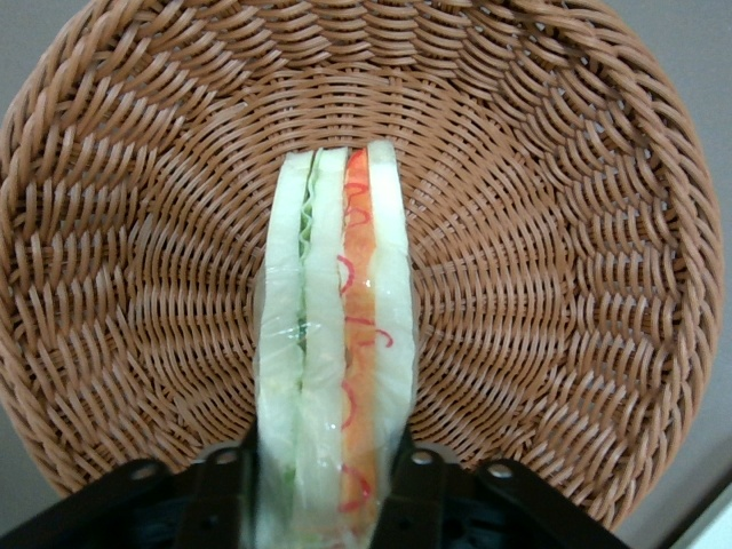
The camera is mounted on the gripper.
Pick the nearer of the point at (x=428, y=29) and the point at (x=414, y=350). Use a full sentence.
In this photo, of the point at (x=428, y=29) and the point at (x=414, y=350), the one closer to the camera is the point at (x=414, y=350).
the camera and the point at (x=492, y=240) more than 0.4 metres apart? (yes/no)
no
Less than 0.33 metres from the camera: is that where the point at (x=120, y=230) is? (yes/no)
yes
Depth estimate for the point at (x=146, y=430), please. Use a full sentence.
The point at (x=146, y=430) appears at a camera distance of 0.218 metres.
Looking at this photo, what's the depth of the point at (x=569, y=480)? Use a full sentence.
The point at (x=569, y=480) sits 0.201 metres from the camera.
How far is the point at (x=569, y=480) away from the point at (x=492, y=240)? Use a full sentence.
In the real scene, the point at (x=569, y=480) and the point at (x=492, y=240) are separated by 0.115 metres, point to point.
